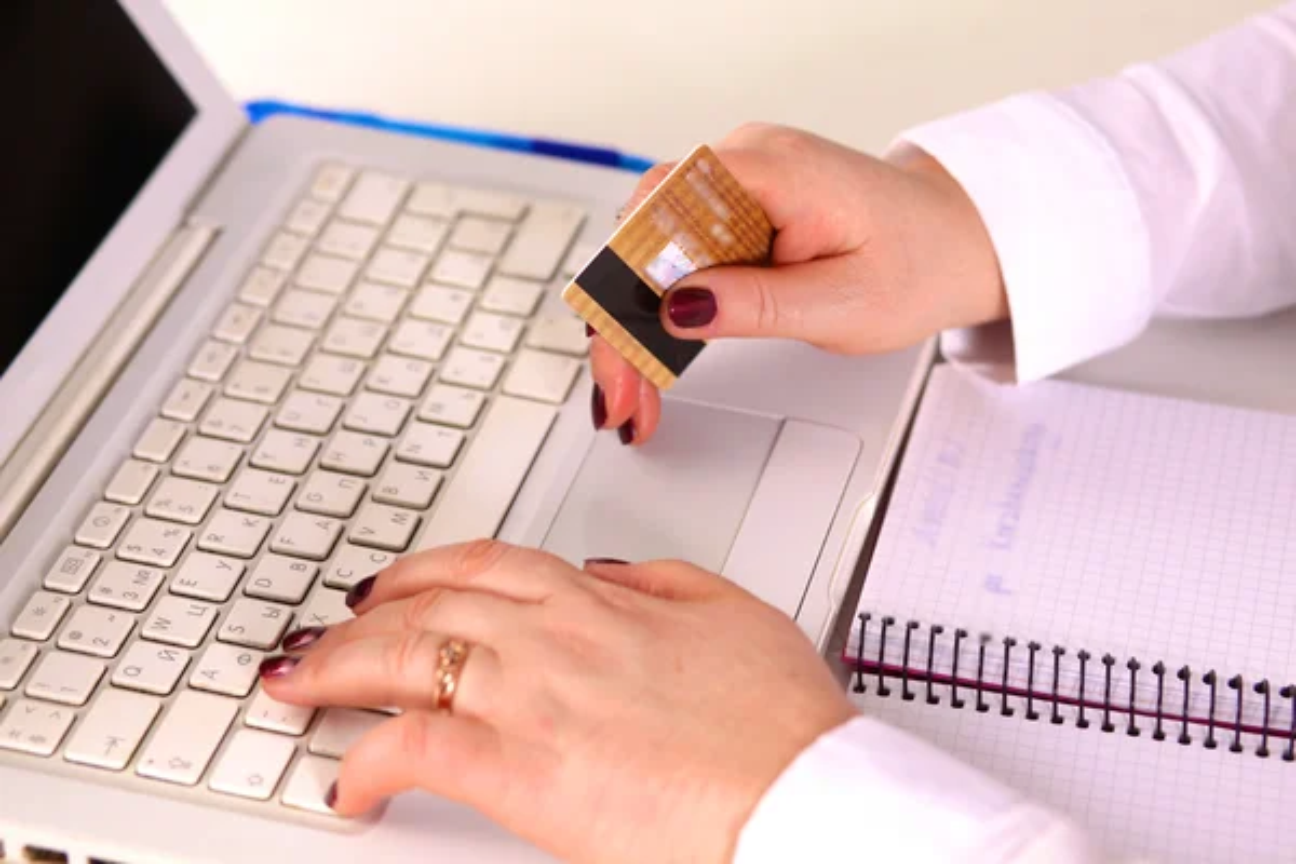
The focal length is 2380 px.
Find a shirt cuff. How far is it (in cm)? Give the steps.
Location: (1046, 234)
Endpoints: (1009, 100), (1081, 361)
Size in pixels = √((1081 − 1009)² + (361 − 100)²) = 271 px
True size ≈ 7.6 cm
Depth = focal length × true size ÷ size in pixels = 2380 × 7.6 ÷ 271 = 66.7 cm
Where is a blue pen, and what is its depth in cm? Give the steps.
Location: (461, 135)
Endpoints: (249, 104), (651, 165)
Size in pixels = √((651 − 249)² + (165 − 104)²) = 407 px
True size ≈ 13.4 cm
Depth = focal length × true size ÷ size in pixels = 2380 × 13.4 ÷ 407 = 78.4 cm
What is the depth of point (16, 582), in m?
0.620
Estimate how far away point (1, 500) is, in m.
0.641
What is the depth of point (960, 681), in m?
0.590
